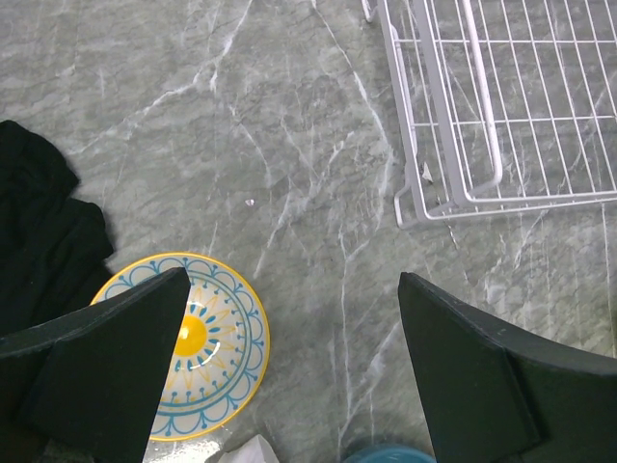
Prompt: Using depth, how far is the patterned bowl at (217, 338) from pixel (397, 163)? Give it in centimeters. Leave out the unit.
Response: 23.2

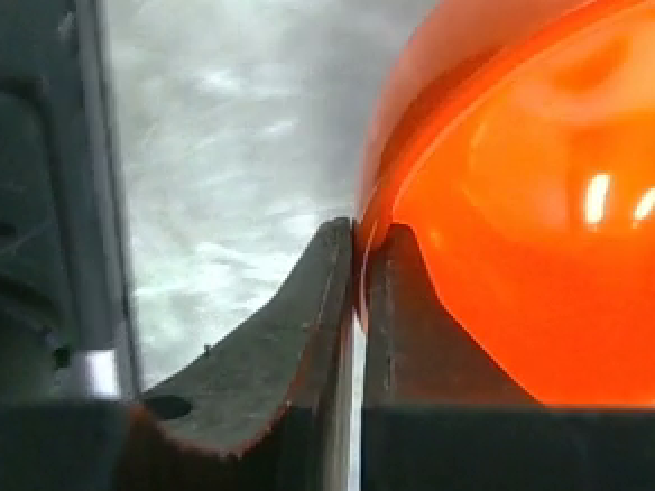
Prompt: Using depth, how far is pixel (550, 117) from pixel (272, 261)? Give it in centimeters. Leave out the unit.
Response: 14.8

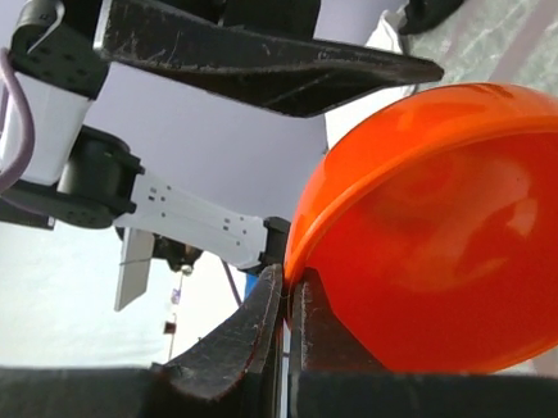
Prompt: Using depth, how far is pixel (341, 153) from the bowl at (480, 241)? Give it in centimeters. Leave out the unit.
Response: 8.2

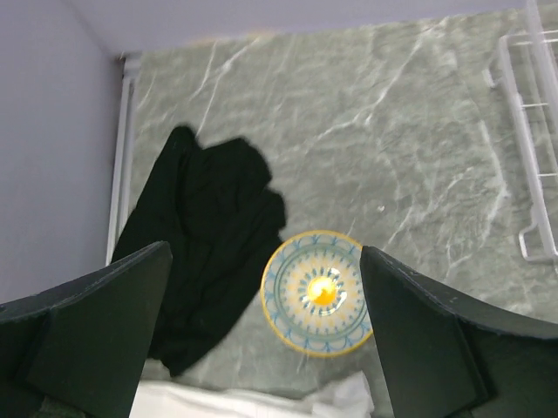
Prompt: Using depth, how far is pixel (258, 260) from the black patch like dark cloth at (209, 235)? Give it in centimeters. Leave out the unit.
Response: 6.4

